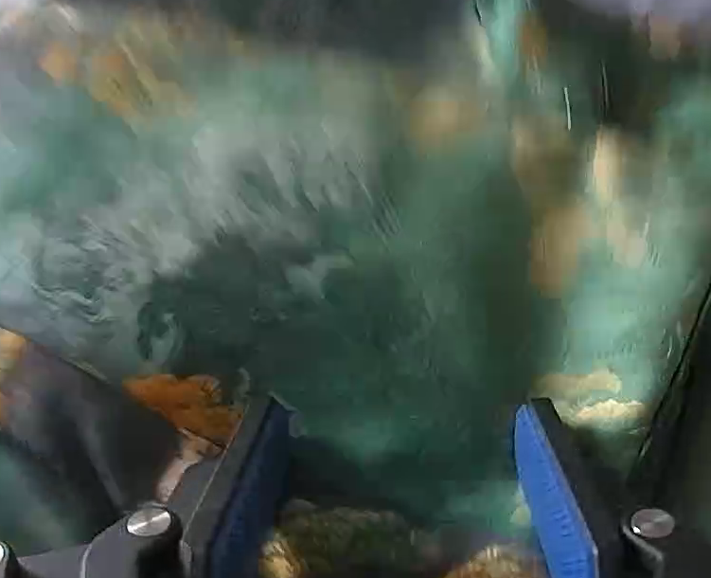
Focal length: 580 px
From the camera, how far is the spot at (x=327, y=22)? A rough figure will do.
I'd estimate 10in.
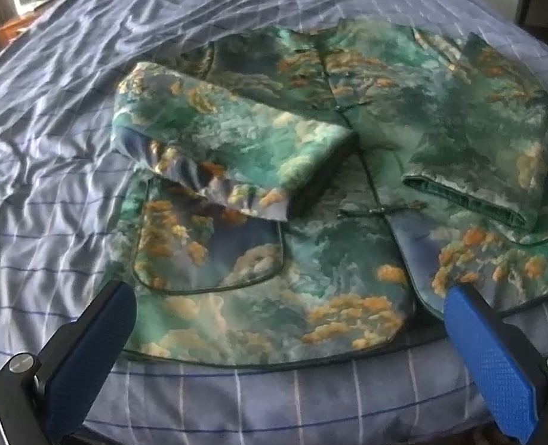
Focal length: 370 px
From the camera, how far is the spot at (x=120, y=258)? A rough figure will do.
I'd estimate 13in.
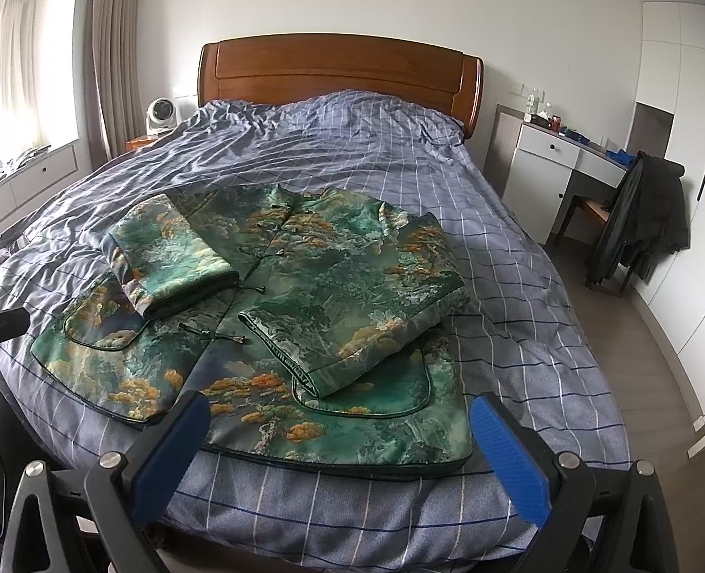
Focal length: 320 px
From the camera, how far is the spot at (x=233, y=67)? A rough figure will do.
I'd estimate 63in.
